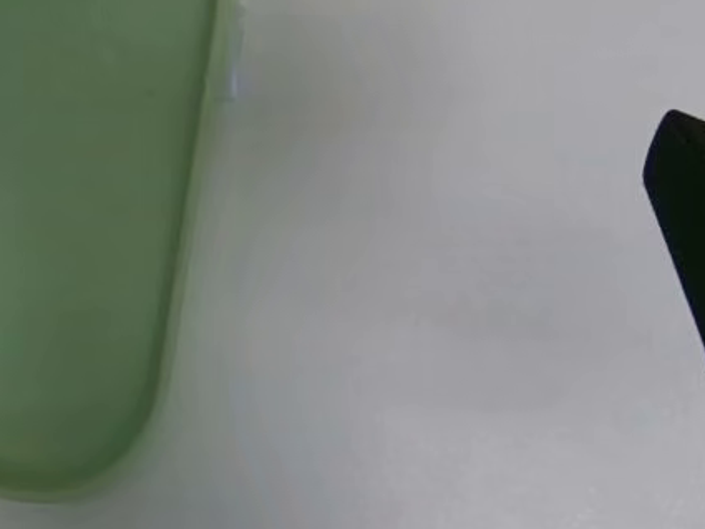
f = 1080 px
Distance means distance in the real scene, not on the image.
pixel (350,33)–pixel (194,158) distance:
5 cm
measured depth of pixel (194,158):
28 cm
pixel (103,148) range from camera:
28 cm
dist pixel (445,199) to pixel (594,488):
8 cm
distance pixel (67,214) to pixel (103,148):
2 cm
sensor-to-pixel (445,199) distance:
29 cm
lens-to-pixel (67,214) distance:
28 cm
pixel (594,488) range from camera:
29 cm
